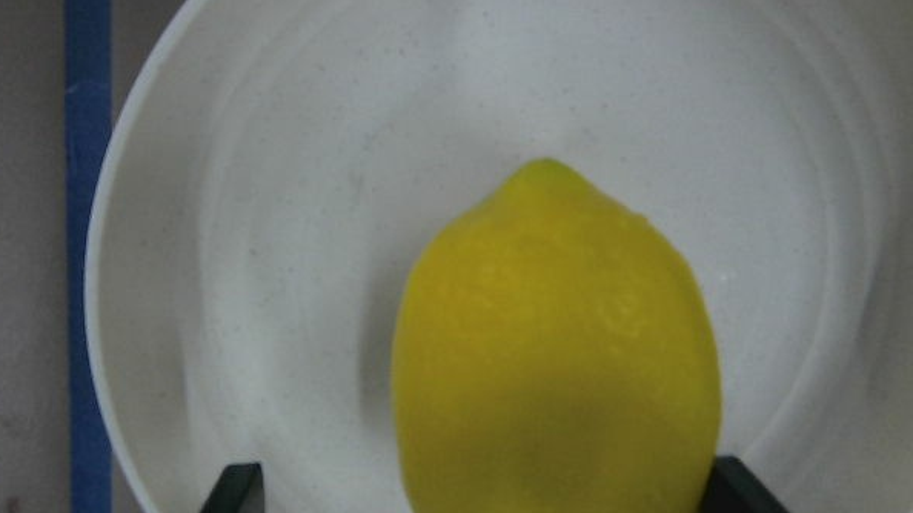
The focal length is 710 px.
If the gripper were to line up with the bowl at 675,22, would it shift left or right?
The answer is right.
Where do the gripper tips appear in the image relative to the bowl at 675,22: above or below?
In the image, the gripper tips are below the bowl at 675,22.
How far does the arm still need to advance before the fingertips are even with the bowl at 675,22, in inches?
About 0.5 in, forward only.
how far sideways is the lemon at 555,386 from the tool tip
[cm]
Roughly 1.0 cm right for the lemon at 555,386.
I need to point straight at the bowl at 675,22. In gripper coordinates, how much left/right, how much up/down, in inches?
Go 1.8 in right and 4.0 in up.
